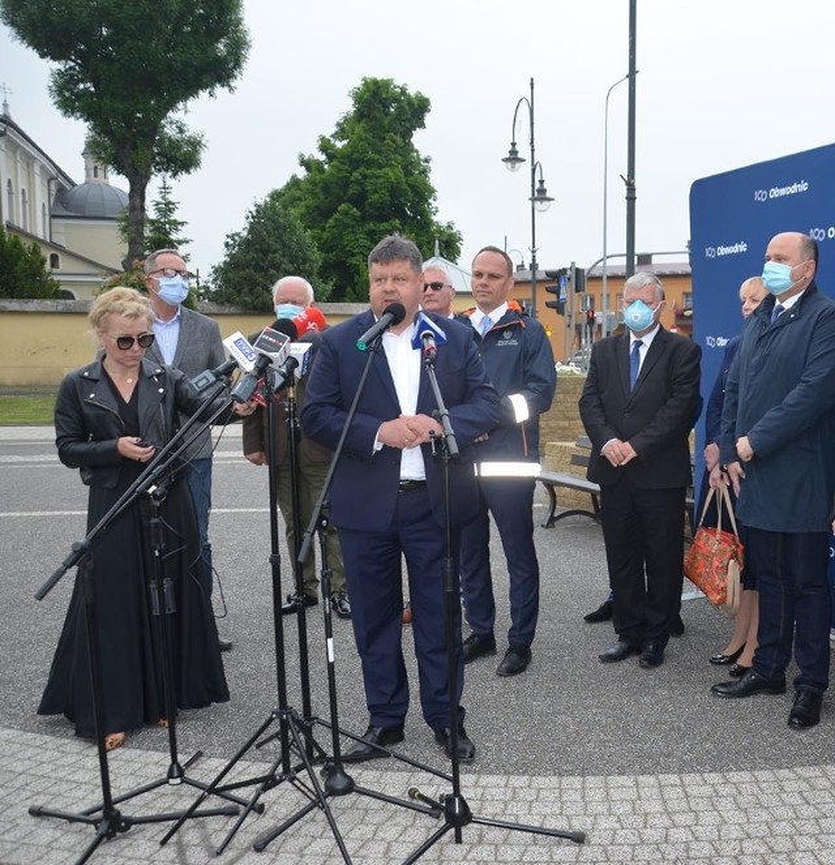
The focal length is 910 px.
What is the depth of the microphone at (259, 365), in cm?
317.0
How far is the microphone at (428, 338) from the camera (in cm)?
388.7
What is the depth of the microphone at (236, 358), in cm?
326.8
